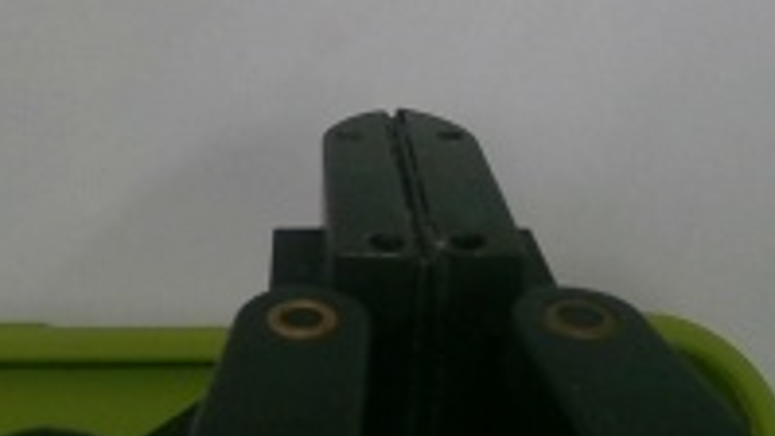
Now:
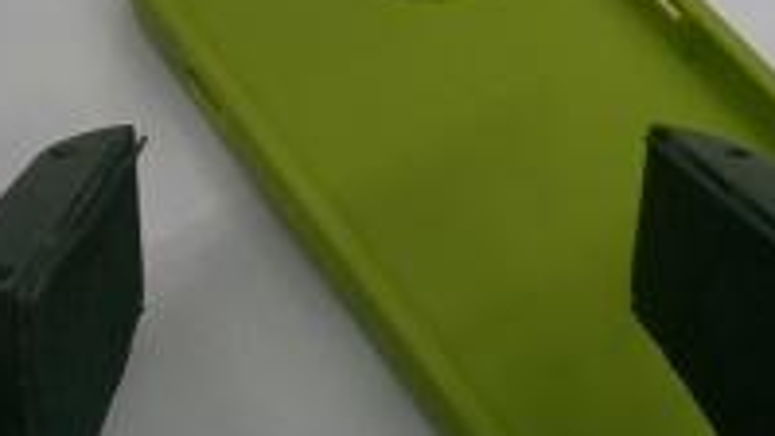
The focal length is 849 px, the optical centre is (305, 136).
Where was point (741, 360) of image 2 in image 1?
on the gripper
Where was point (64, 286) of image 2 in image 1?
on the gripper
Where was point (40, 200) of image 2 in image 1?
on the gripper
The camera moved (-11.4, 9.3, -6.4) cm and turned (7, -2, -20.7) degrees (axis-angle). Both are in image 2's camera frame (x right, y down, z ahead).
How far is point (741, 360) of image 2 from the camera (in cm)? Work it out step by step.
In image 1: it moves with the camera, so can't triangulate
Estimated depth ≈ 7.9 cm
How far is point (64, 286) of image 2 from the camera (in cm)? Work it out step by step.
In image 1: it moves with the camera, so can't triangulate
Estimated depth ≈ 7.1 cm
